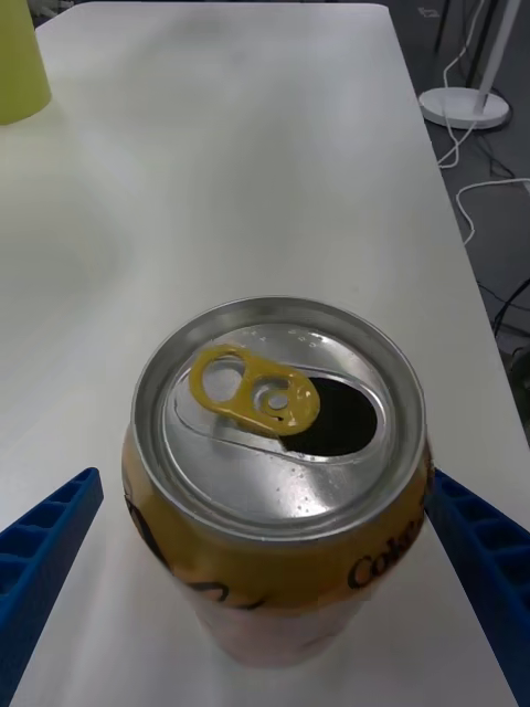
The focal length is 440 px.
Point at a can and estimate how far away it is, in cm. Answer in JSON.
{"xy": [269, 544], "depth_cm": 6.9}
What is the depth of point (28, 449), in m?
0.217
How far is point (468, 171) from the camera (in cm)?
190.2
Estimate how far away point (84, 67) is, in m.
0.604
